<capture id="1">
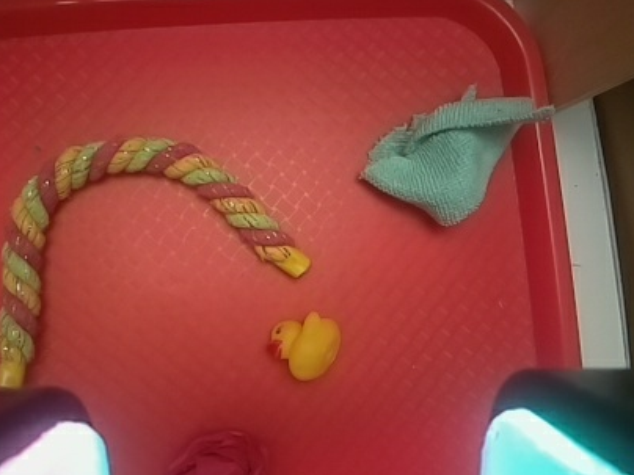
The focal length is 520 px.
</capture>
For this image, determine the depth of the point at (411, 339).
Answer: about 10.9 inches
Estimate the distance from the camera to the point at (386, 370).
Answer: about 10.8 inches
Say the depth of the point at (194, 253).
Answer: about 10.2 inches
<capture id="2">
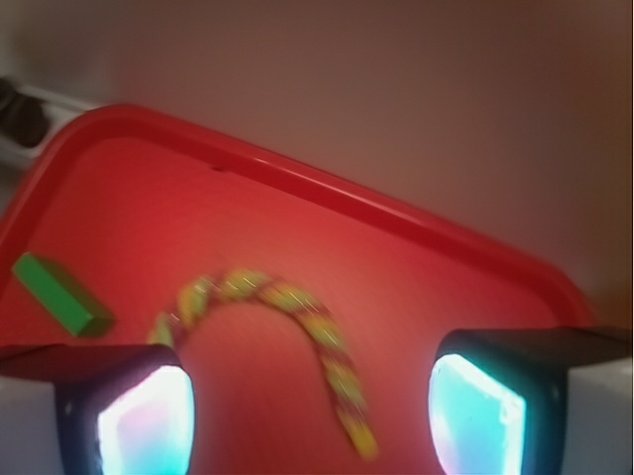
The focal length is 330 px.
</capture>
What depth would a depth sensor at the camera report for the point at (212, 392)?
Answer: about 7.7 inches
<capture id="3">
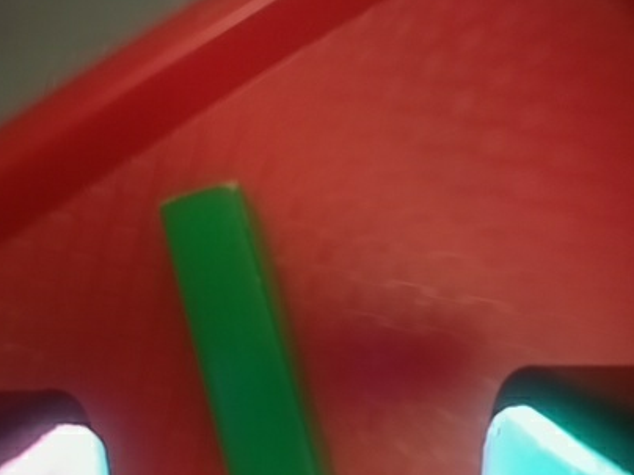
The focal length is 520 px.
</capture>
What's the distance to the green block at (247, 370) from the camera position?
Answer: about 4.4 inches
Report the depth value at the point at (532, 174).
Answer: about 5.2 inches
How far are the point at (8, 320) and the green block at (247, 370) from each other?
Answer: about 2.6 inches
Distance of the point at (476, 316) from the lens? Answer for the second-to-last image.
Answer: about 8.6 inches
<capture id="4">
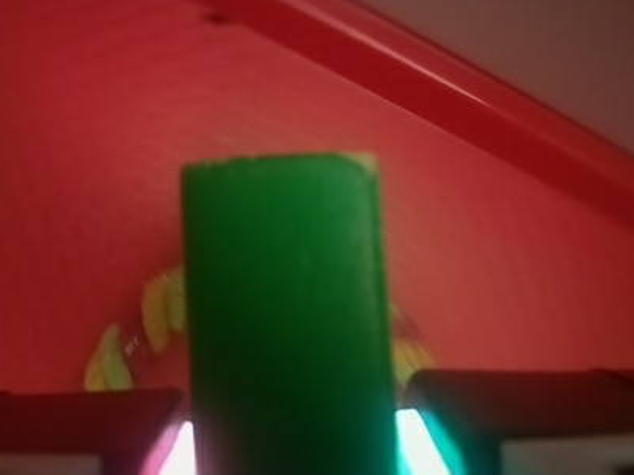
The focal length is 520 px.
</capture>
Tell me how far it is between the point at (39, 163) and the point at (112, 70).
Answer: about 1.5 inches
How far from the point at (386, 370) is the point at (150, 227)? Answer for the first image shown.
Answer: about 5.6 inches
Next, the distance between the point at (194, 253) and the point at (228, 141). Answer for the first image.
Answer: about 2.3 inches
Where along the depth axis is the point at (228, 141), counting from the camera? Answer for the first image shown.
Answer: about 10.4 inches
